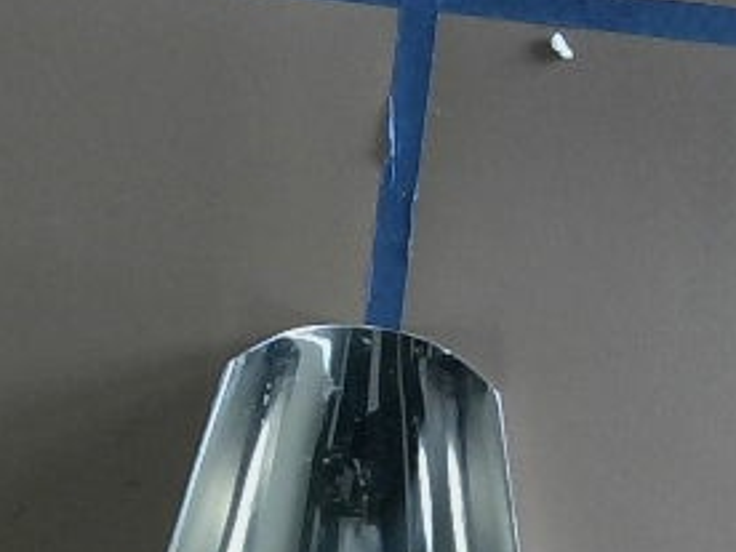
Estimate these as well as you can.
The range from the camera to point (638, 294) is 331 millimetres.
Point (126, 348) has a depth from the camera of 335 millimetres.
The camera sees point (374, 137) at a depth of 335 millimetres.
